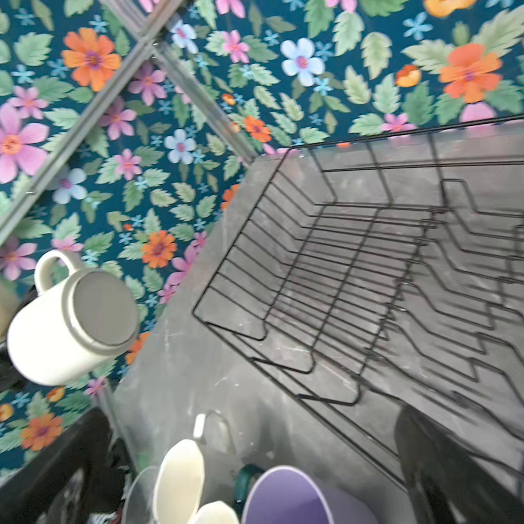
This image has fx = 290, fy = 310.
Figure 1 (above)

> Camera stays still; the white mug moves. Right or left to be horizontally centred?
Right
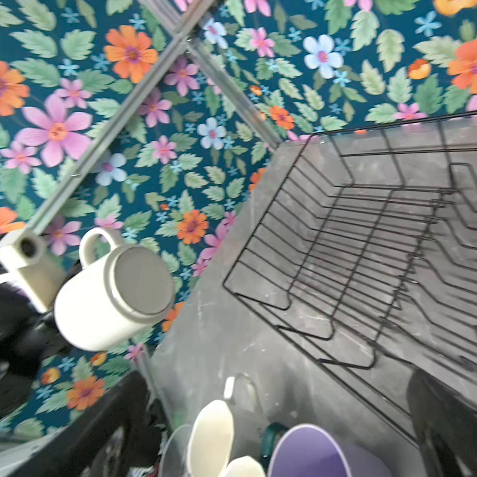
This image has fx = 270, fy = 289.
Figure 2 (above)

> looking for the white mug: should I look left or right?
Left
